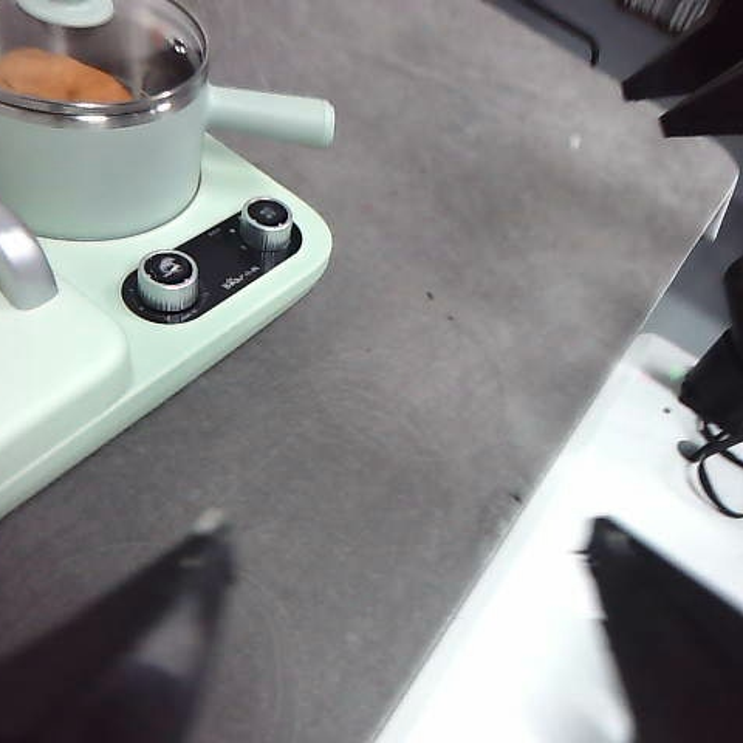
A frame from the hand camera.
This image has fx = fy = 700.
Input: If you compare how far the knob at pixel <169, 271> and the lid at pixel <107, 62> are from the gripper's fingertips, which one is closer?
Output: The knob
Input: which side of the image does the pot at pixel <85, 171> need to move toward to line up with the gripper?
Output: Right
